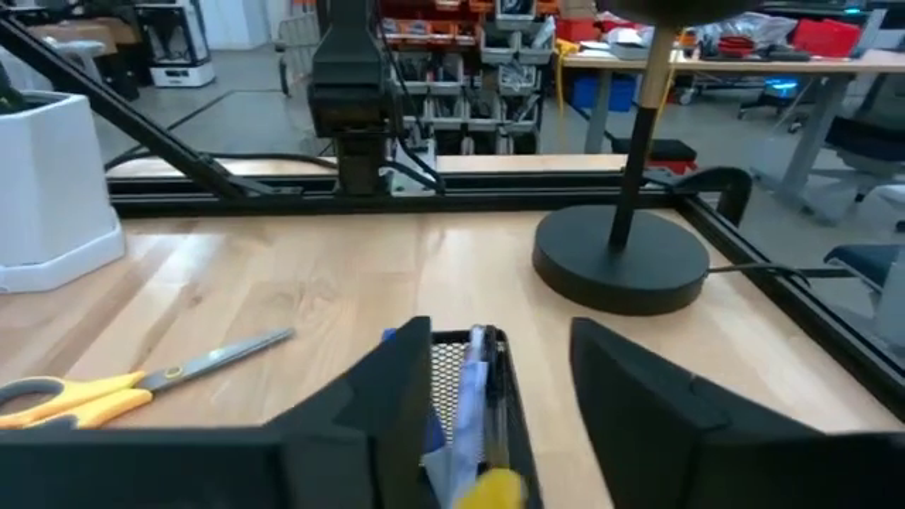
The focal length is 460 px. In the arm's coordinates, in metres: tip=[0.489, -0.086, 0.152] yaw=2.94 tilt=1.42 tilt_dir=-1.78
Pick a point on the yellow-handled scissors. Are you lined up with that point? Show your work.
Yellow-handled scissors: pixel (86, 403)
Where the gripper would land if lowered vertically: below the image
Offset right in the image ≈ -0.231 m
Offset up in the image ≈ 0.109 m
Image right, in the arm's axes = (cos(yaw), sin(yaw)) = (cos(2.94), sin(2.94)) = (-0.980, 0.200)
Image up, in the arm's axes = (-sin(yaw), cos(yaw)) = (-0.200, -0.980)
Move = offset right × image right + offset up × image up = -0.231 × (-0.980, 0.200) + 0.109 × (-0.200, -0.980) = (0.205, -0.153) m
Target = tip + move = (0.489, -0.086) + (0.205, -0.153) = (0.694, -0.239) m
Distance to move = √(0.205² + (-0.153)²) = 0.256 m
Lined up (within 0.02 m)? 0.256 ≥ 0.02, so no
